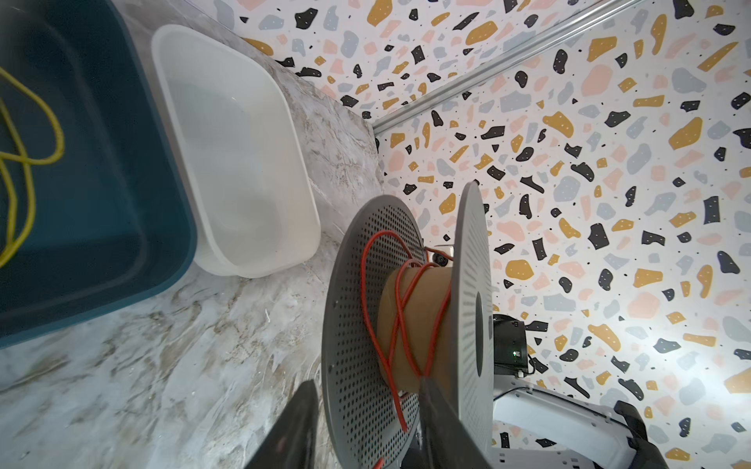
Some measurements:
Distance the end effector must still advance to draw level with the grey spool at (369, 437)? ~3 centimetres
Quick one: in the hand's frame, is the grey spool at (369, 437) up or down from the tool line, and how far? 7 centimetres down
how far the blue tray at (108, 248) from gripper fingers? ~26 centimetres
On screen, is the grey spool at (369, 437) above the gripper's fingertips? No
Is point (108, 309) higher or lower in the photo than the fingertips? Higher
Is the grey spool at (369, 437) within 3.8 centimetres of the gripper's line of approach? No
